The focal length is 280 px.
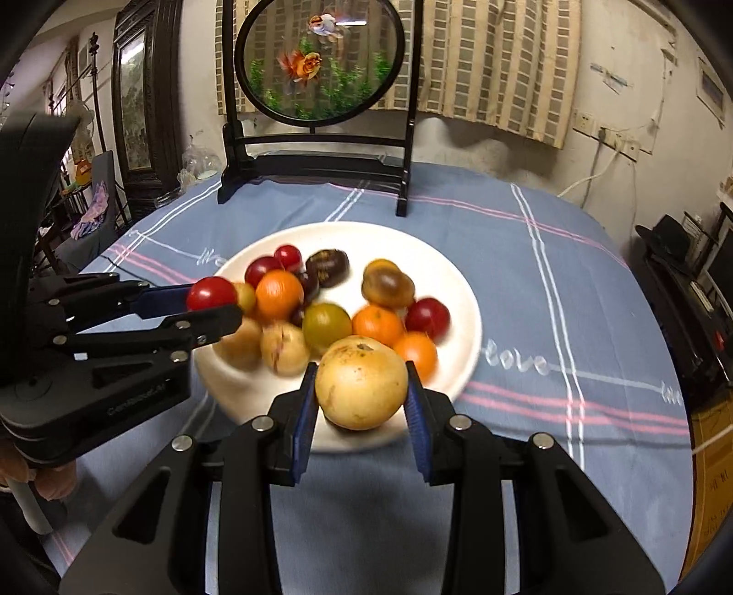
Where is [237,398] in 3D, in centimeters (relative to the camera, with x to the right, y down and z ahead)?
(-9.3, 7.4, 18.6)

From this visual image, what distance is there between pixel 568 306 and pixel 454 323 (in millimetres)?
166

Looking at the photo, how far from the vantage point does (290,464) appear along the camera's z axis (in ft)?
0.21

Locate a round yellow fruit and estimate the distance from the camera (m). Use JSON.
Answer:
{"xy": [362, 382], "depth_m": 0.093}

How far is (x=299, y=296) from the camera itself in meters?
0.23

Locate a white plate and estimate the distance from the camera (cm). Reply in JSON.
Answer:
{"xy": [458, 284], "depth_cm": 26.0}

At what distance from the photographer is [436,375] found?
8.34 inches

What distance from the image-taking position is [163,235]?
37.1cm

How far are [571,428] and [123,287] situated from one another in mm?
341

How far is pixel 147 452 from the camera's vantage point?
0.15m

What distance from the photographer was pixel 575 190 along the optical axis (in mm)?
800

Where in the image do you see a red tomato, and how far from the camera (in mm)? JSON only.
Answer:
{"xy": [211, 293], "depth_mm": 147}

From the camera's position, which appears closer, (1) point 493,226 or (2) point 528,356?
(2) point 528,356

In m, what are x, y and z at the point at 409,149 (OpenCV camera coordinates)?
(0.076, -0.244, 0.410)

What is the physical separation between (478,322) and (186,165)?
1651 mm

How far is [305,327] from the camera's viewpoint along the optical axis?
0.20m

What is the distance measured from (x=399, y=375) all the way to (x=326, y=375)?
2.7 cm

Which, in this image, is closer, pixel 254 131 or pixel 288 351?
pixel 288 351

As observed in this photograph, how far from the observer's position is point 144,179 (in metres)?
1.18

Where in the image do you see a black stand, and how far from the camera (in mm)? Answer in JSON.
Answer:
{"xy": [321, 156], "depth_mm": 462}

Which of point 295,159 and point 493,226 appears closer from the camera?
point 493,226
